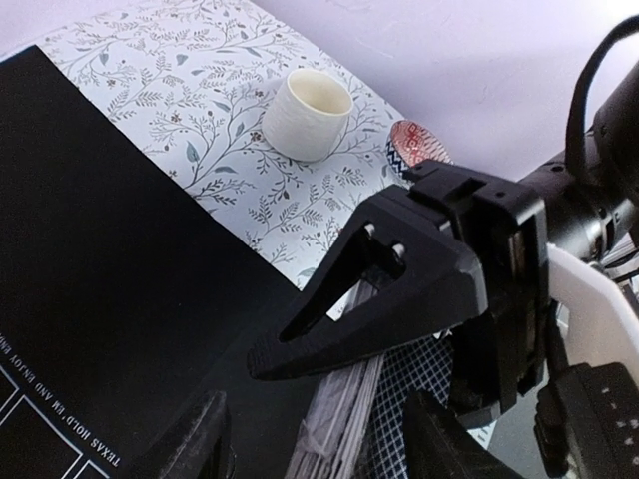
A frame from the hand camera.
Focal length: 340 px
Give the lateral move that would center the gripper on the deck.
Answer: Right 0.029 m.
Which way must you shift to be aligned with the cream cup: left or right?
Answer: Left.
Does the TCP fall short of the cream cup after 0.2 m along its heading?
Answer: Yes.
The cream cup relative to the end effector axis, up/down, as seen from the wrist camera?
Answer: Up 0.053 m.
Determine if the end effector, advanced 0.022 m along its pointing direction, would still be short of the deck.
Answer: No.
